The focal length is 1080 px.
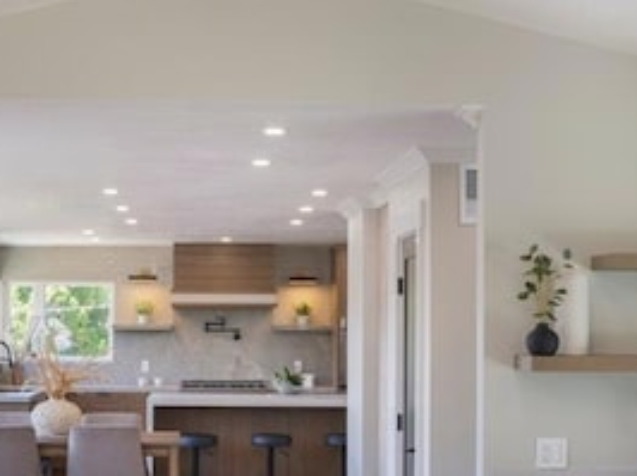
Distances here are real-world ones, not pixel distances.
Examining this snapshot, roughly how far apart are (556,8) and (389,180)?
8.59 feet

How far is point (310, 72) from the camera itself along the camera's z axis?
4175mm

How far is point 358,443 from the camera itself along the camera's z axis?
748 cm

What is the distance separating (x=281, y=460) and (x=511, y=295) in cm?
567

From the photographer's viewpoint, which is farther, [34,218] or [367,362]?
[34,218]

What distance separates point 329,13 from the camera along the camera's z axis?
4.20m

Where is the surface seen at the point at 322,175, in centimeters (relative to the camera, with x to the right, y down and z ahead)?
(2, -38, 676)

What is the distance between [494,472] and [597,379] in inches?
21.1

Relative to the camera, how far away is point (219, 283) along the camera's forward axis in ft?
35.8

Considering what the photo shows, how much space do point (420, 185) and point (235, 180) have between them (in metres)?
1.68

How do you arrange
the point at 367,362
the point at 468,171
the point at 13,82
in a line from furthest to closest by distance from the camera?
the point at 367,362 → the point at 468,171 → the point at 13,82

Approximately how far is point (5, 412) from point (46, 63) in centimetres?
579

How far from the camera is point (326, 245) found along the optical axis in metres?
11.1

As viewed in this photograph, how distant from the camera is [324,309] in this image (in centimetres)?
1111

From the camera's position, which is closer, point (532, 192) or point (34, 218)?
point (532, 192)

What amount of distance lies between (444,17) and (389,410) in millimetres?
3057

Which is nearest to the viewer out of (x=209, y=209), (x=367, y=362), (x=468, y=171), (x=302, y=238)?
(x=468, y=171)

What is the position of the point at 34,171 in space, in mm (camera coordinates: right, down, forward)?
(-1741, -408, 6604)

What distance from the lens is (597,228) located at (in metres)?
4.26

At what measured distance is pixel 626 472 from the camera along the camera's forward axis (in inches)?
164

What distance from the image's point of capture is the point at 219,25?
13.7 ft

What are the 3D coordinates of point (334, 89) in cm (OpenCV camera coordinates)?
(5, -55, 417)

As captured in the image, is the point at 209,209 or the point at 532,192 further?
the point at 209,209
